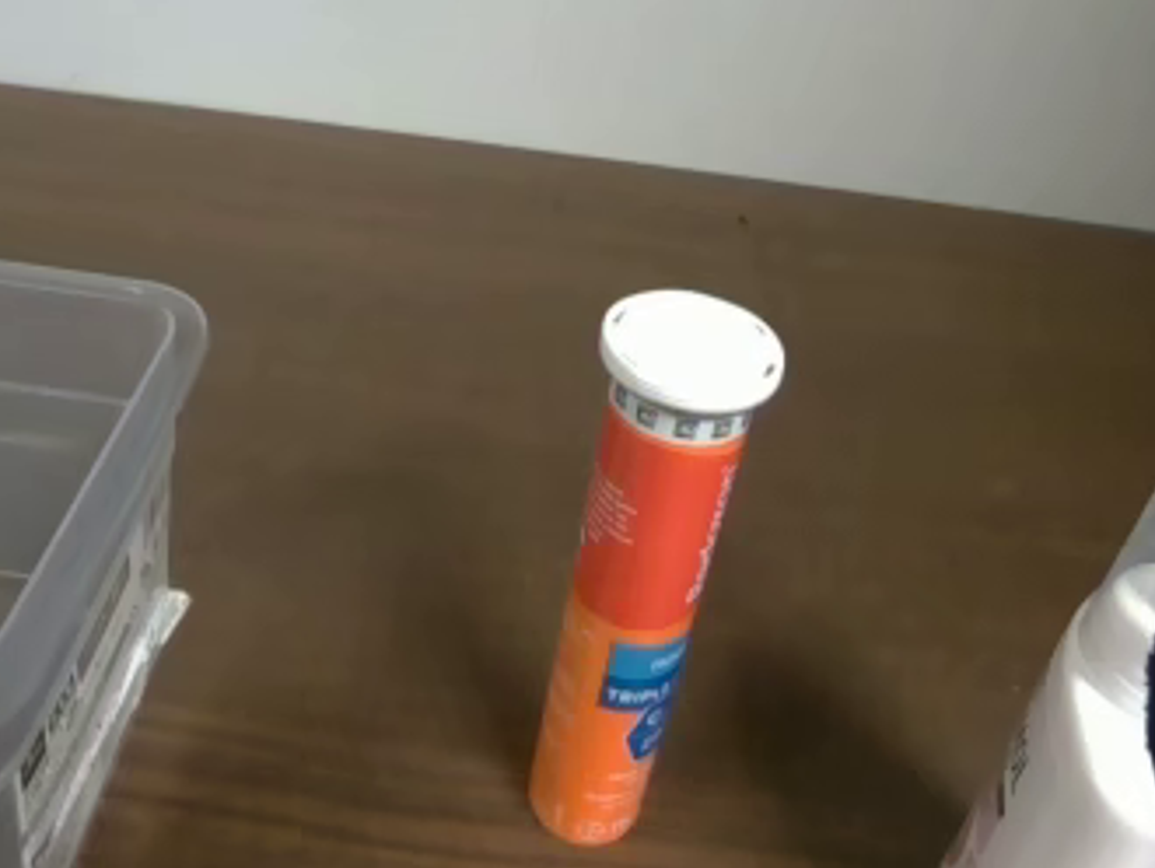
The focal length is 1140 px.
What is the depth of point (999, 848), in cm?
21.6
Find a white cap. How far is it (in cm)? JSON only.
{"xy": [691, 351], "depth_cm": 20.8}
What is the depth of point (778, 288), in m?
0.523
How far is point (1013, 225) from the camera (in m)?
0.623
